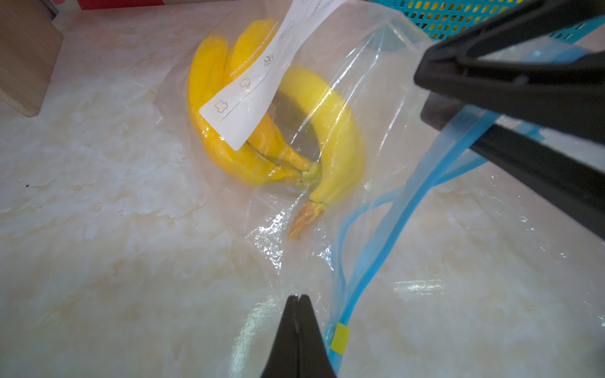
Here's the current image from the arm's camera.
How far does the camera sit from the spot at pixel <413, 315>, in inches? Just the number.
7.5
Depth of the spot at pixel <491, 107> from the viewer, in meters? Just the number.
0.059
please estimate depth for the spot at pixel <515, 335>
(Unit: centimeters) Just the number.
18.4
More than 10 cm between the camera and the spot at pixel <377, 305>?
yes
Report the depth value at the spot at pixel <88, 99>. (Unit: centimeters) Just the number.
32.5
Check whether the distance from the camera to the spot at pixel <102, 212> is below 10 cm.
no
